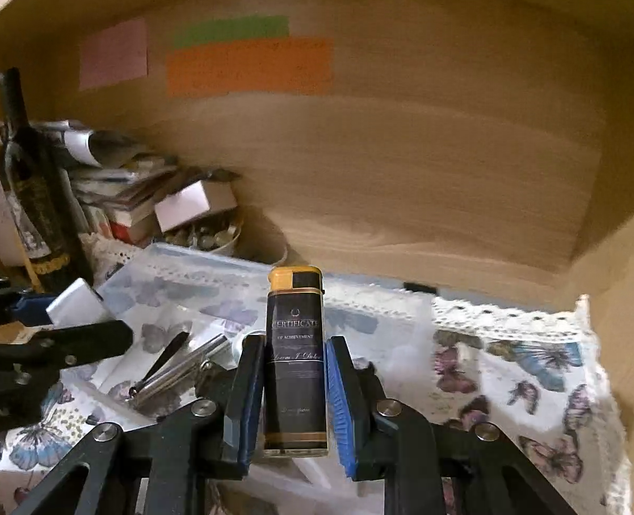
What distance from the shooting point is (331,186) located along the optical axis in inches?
14.20

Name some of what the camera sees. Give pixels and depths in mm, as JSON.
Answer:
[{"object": "butterfly-print cloth", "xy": [537, 393], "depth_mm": 230}, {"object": "dark wine bottle", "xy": [33, 192], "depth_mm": 236}, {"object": "bin", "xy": [174, 255], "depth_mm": 283}]

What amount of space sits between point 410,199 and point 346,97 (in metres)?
0.129

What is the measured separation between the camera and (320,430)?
99 mm

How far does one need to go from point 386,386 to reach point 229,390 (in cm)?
19.2

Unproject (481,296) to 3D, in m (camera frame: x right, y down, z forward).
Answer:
(0.214, 0.048, 0.378)

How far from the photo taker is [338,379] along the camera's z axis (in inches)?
3.67

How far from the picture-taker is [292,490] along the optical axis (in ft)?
0.561

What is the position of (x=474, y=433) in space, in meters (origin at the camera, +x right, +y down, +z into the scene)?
(0.042, 0.045, 0.068)

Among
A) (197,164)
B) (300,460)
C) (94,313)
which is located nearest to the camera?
(94,313)

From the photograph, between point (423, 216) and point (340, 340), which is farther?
point (423, 216)

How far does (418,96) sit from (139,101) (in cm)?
34.5

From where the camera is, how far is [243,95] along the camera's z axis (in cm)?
32.4

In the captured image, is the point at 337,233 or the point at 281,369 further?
the point at 337,233

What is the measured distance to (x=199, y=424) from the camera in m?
0.068

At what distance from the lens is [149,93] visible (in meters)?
0.341

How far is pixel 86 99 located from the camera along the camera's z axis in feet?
1.169

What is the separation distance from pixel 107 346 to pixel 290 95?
0.296 m
